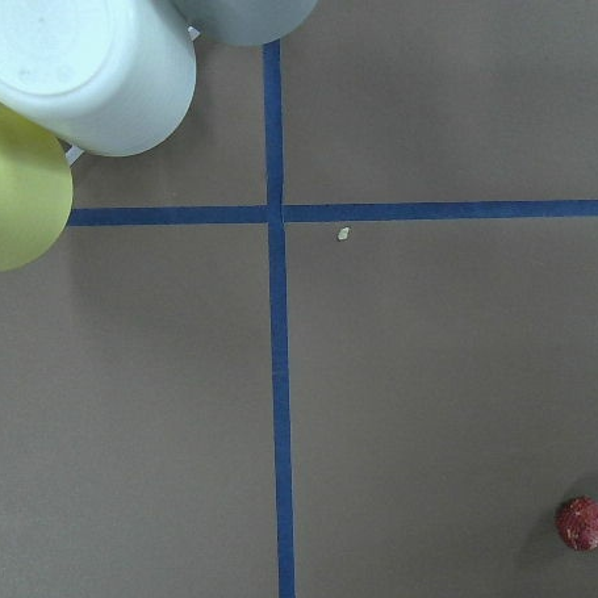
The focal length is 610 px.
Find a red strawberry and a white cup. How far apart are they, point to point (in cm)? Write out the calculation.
Red strawberry: at (584, 525), depth ≈ 35.6 cm
White cup: at (99, 71), depth ≈ 19.1 cm
Difference in the image plane ≈ 30.0 cm
Depth difference = 35.6 - 19.1 = 16.5 cm
Total distance = sqrt(difference in the image plane^2 + depth difference^2) = sqrt(30.0^2 + 16.5^2) = 34.2 cm
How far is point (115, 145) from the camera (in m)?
0.25
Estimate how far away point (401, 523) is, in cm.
37.7
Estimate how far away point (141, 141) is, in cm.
25.5
